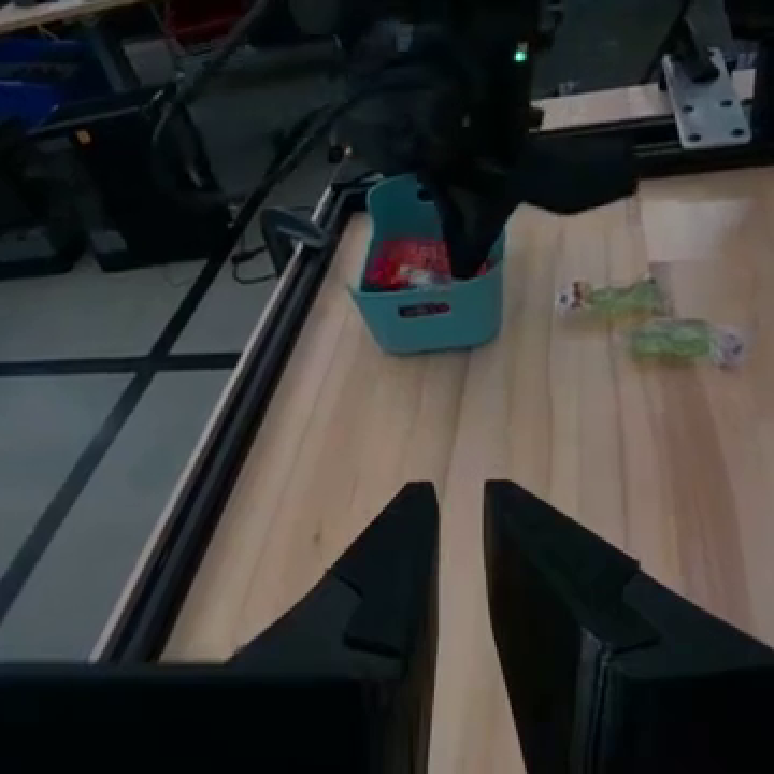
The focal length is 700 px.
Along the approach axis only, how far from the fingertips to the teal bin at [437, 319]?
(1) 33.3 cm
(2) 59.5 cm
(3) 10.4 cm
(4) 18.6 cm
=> 1
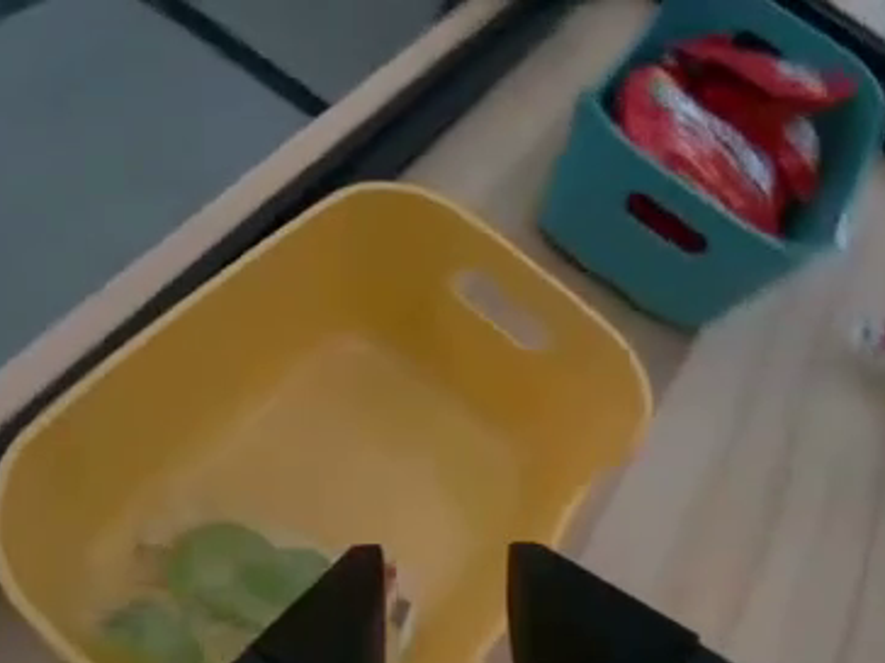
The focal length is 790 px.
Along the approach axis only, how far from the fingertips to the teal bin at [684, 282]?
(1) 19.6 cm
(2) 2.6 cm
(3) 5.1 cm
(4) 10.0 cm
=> 1
